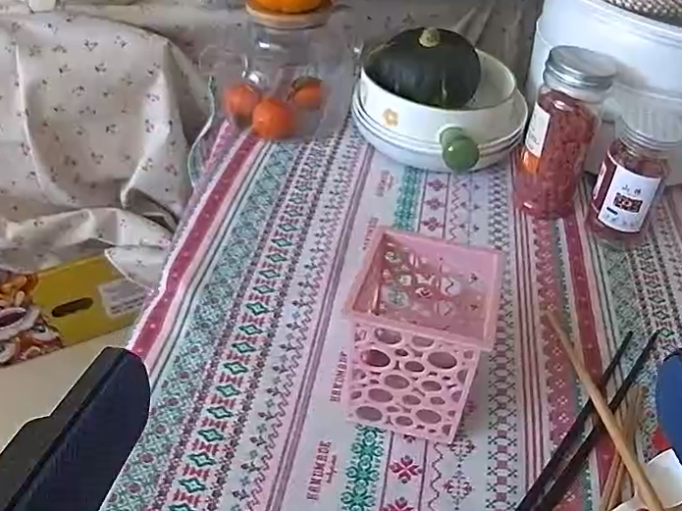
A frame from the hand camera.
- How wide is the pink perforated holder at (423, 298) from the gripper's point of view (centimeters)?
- ~6.9cm
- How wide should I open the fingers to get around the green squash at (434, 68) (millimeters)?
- ~105mm
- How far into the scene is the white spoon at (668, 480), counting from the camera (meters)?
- ~0.324m
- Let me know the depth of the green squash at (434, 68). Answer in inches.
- ~21.8in
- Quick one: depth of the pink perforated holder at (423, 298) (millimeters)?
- ~375mm
